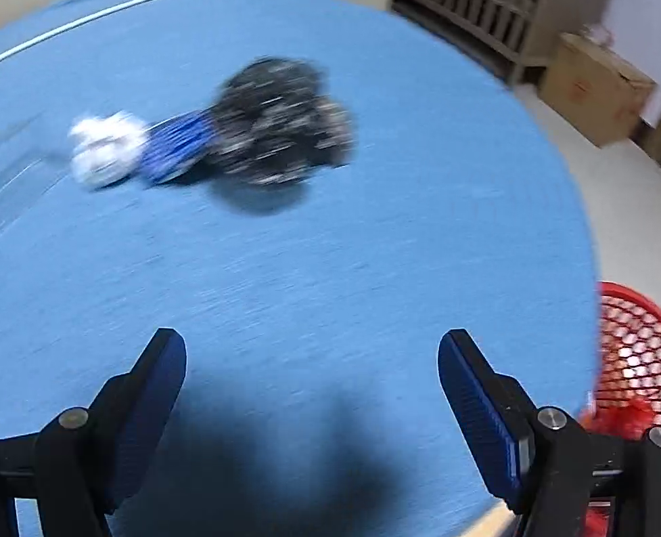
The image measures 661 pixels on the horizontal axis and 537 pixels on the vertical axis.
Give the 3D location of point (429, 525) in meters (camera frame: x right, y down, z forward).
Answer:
(0.047, 0.121, 0.164)

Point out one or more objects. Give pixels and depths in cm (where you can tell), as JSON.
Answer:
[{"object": "blue-striped scrap", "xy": [178, 152], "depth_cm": 25.2}, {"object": "white crumpled wad", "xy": [107, 152], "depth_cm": 23.6}, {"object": "red basket", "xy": [655, 372]}, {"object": "blue tabletop", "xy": [107, 290], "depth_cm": 21.3}]

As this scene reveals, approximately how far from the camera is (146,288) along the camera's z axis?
0.718 ft

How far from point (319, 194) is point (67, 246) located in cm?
17.4

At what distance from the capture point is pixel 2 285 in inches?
7.86

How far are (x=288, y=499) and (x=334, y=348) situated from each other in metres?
0.082

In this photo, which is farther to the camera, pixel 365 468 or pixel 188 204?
pixel 188 204

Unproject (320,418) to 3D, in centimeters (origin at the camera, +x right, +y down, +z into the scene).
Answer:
(-0.4, 7.2, 19.1)

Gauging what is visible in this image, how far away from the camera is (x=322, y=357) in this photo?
211 millimetres

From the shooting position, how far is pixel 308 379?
20.3 cm

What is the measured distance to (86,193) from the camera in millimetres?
254

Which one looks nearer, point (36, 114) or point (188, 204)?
point (188, 204)

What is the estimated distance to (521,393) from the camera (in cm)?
8.3

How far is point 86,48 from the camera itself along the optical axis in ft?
1.285

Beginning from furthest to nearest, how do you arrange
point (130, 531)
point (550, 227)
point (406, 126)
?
point (406, 126) > point (550, 227) > point (130, 531)

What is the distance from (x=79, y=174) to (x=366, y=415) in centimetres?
23.9

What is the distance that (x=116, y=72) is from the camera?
35.8 centimetres

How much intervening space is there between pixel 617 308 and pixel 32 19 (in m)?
0.888
